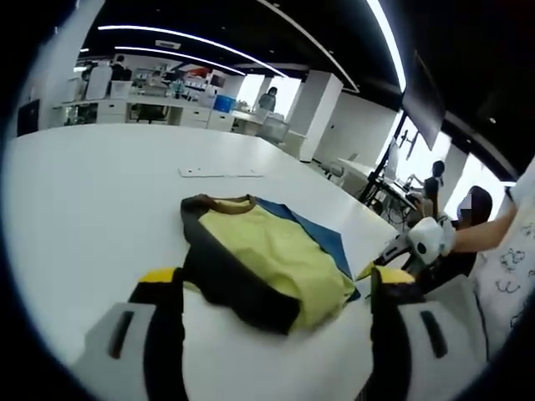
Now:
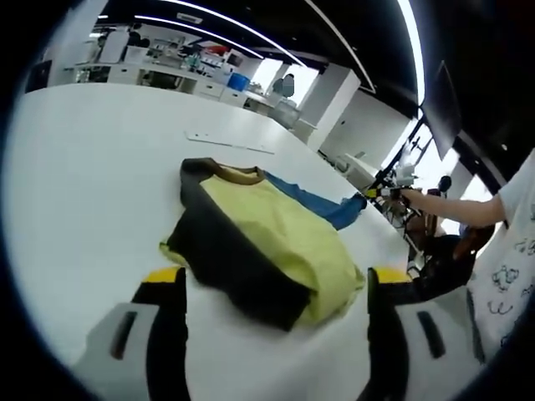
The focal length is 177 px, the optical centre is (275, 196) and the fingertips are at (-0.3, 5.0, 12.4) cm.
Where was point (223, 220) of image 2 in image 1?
[221, 251]
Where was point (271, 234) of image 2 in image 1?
[264, 258]
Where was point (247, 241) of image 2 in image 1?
[244, 267]
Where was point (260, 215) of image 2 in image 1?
[253, 241]
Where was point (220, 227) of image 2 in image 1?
[219, 257]
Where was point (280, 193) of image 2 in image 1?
[271, 216]
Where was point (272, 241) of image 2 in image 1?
[266, 263]
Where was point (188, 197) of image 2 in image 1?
[190, 234]
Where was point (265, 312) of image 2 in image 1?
[264, 321]
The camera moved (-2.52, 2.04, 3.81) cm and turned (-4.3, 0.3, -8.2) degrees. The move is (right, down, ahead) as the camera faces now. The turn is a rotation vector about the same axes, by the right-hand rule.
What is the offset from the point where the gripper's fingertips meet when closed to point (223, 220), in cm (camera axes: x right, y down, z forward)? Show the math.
In image 1: (221, 251)
Lens distortion: too large to triangulate
Estimated depth ≈ 19.0 cm
Right of the camera ≈ -5.8 cm
Down from the camera ≈ 2.8 cm
From the fingertips = (right, down, depth) - fingertips = (-5.8, 2.8, 19.0) - (-0.3, 5.0, 12.4) = (-5.5, -2.2, 6.6) cm
Would the fingertips close on that exact spot? no
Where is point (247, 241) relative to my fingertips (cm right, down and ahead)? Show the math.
In image 1: (244, 267)
Lens distortion: too large to triangulate
Estimated depth ≈ 18.0 cm
Right of the camera ≈ -2.9 cm
Down from the camera ≈ 4.8 cm
From the fingertips = (right, down, depth) - fingertips = (-2.9, 4.8, 18.0) - (-0.3, 5.0, 12.4) = (-2.6, -0.2, 5.6) cm
Would the fingertips close on that exact spot? no
